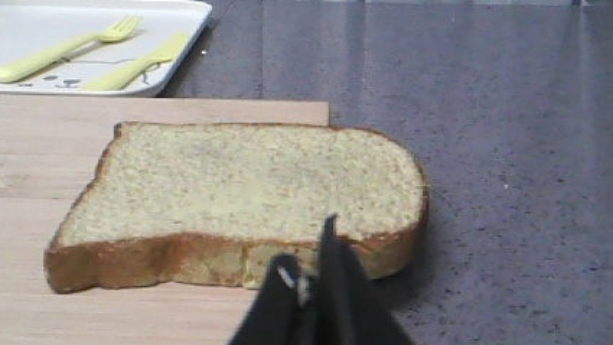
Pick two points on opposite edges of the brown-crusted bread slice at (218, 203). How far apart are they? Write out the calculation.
Physical span ≈ 14.1 cm
Edge pixels: (72, 207), (427, 198)
Apparent span = √((427 − 72)² + (207 − 198)²) = 355 px
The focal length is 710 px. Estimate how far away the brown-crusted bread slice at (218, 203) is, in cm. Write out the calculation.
Depth = focal length × physical span ÷ apparent span = 710 × 14.1 ÷ 355 = 28.2 cm
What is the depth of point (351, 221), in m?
0.270
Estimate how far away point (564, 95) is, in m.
0.500
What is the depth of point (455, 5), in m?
0.758
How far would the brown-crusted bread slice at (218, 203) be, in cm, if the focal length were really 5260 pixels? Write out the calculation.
Depth = focal length × physical span ÷ apparent span = 5260 × 14.1 ÷ 355 = 208.9 cm
